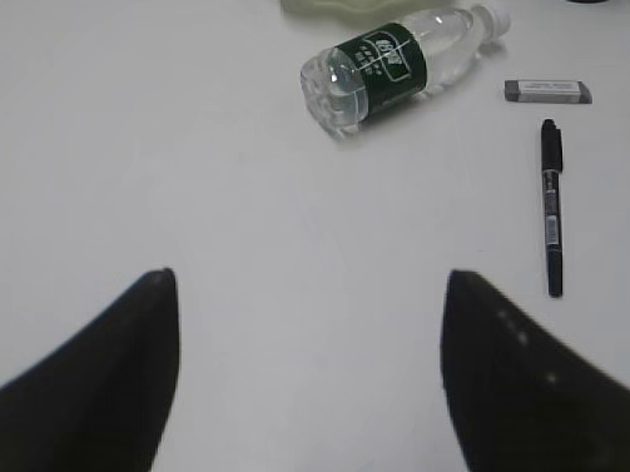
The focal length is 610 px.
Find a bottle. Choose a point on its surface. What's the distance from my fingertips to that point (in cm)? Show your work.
Where the fingertips would meet: pixel (308, 332), depth ≈ 12.0 cm
Bottle: pixel (423, 51), depth ≈ 44.9 cm
Forward = object depth − fingertip depth = 44.9 − 12.0 = 32.9 cm
Right of the fingertips ≈ 9.2 cm
Down from the fingertips ≈ -10.7 cm
Distance = √(forward² + right² + down²) = √(32.9² + 9.2² + (-10.7)²) = 35.8 cm
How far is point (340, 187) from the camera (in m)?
0.432
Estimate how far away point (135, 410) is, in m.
0.095
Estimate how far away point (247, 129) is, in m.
0.474
